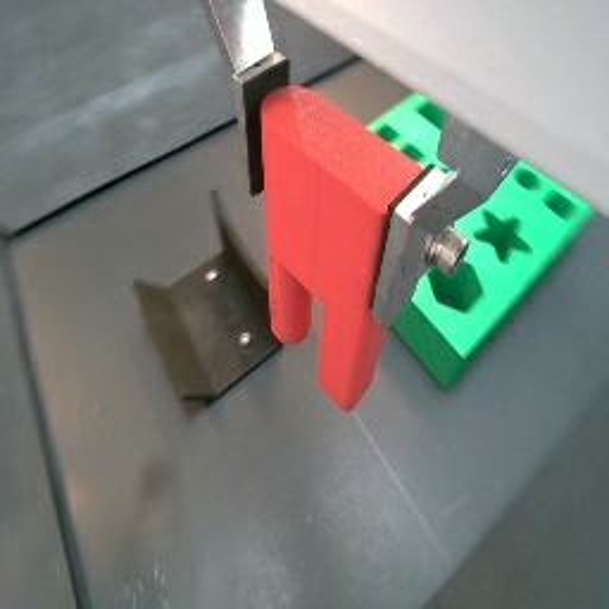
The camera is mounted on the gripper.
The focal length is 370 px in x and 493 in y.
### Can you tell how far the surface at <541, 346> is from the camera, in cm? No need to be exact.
About 38 centimeters.

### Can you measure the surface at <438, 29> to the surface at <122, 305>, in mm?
I get 411 millimeters.

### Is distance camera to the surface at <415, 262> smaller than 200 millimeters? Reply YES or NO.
YES

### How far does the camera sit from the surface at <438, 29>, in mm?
67 millimeters or so.

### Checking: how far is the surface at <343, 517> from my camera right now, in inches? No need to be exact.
12 inches.

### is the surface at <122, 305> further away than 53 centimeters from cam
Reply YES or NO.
NO

